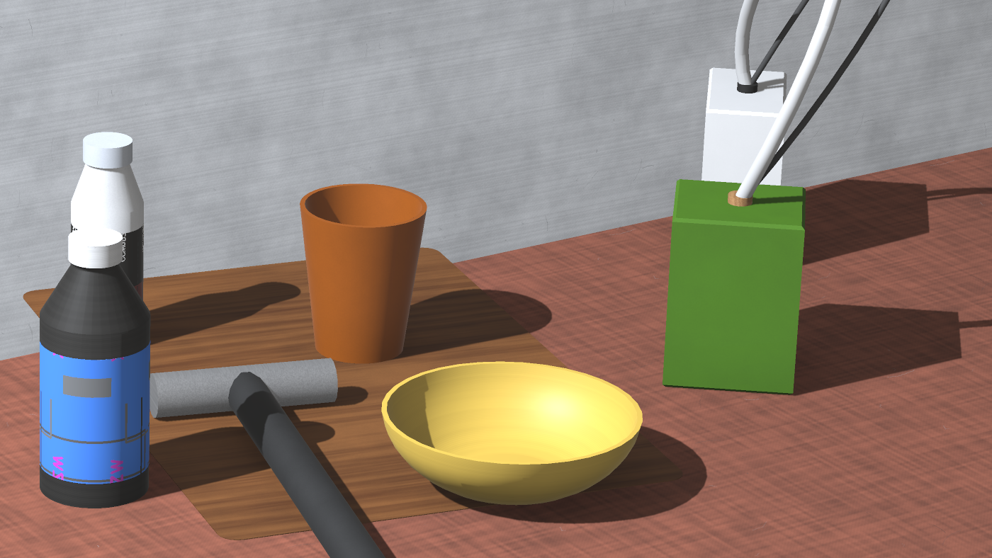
### how far is the hammer located at [275, 435] from the bottle located at [94, 379] in real life
Report lengths in metres.
0.13

### Taking depth into account, what's the distance between the cup located at [361, 268] and point [156, 483]? Report lengths in metres.
0.22

### the depth at the cup located at [361, 268]? Report lengths in metres.
2.45

### what's the real distance point [738, 27] to the bowl located at [511, 430]
Report lengths in metres.
0.39

